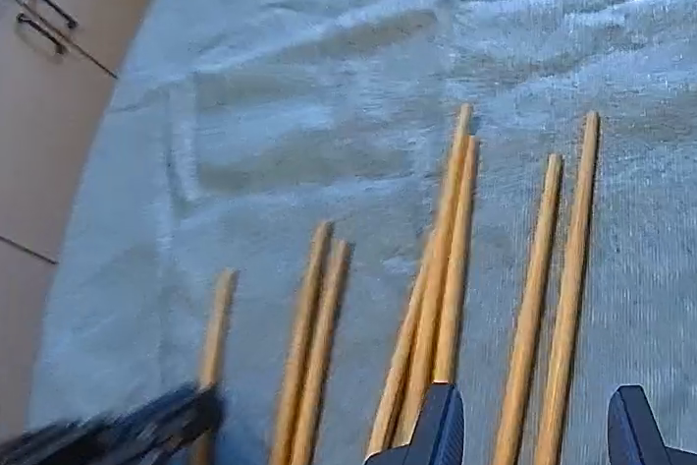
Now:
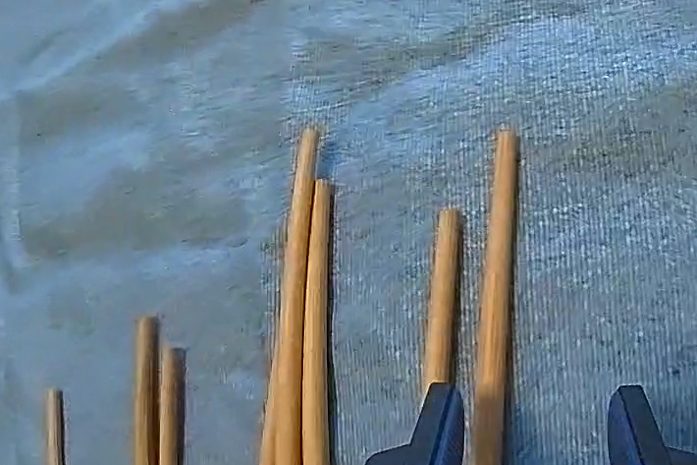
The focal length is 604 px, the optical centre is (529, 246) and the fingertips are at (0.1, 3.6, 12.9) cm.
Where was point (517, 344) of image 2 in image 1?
[592, 235]
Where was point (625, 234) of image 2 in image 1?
[662, 172]
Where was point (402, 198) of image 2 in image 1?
[524, 148]
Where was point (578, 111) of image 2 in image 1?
[635, 103]
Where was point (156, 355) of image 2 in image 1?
[328, 248]
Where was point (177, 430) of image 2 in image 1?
[337, 299]
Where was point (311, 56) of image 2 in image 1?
[464, 64]
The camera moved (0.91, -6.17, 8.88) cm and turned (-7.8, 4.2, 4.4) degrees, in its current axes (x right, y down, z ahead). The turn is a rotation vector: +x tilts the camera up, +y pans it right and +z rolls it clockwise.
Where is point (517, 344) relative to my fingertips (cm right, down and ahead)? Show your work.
In image 1: (592, 235)
Lens distortion: small
Without the rotation = (592, 235) rotated by (7.8, -4.2, -4.4) degrees = (544, 149)
Parallax in y = 149 - 344 = -195 px
Pixels from centre = 149 - 246 = -97 px
Depth = (focal length * move down - pixels from centre * move ahead) / parallax = (604 * (-6.17) - (-97) * 8.88) / (-195) = (-3726.68 - (-861.36)) / (-195) = -2865.32 / (-195) = 14.7 cm
Right of the camera = (x - centre x) * depth / focal length = (517 - 529) * 14.7 / 604 = -0.3 cm
Down from the camera = (y - centre y) * depth / focal length = (344 - 246) * 14.7 / 604 = 2.4 cm
From the fingertips = (right, down, depth) - fingertips = (-0.3, 2.4, 14.7) - (0.1, 3.6, 12.9) = (-0.4, -1.2, 1.8) cm
If I closed now, would that point be between the fingertips? no
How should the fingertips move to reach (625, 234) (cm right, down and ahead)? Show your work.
In image 1: (662, 172)
Lens distortion: small
Without the rotation = (662, 172) rotated by (7.8, -4.2, -4.4) degrees = (610, 80)
Parallax in y = 80 - 234 = -154 px
Pixels from centre = 80 - 246 = -166 px
Depth = (focal length * move down - pixels from centre * move ahead) / parallax = (604 * (-6.17) - (-166) * 8.88) / (-154) = (-3726.68 - (-1474.08)) / (-154) = -2252.6 / (-154) = 14.6 cm
Right of the camera = (x - centre x) * depth / focal length = (625 - 529) * 14.6 / 604 = 2.3 cm
Down from the camera = (y - centre y) * depth / focal length = (234 - 246) * 14.6 / 604 = -0.3 cm
From the fingertips = (right, down, depth) - fingertips = (2.3, -0.3, 14.6) - (0.1, 3.6, 12.9) = (2.2, -3.9, 1.7) cm
If I closed now, would that point be between the fingertips? no
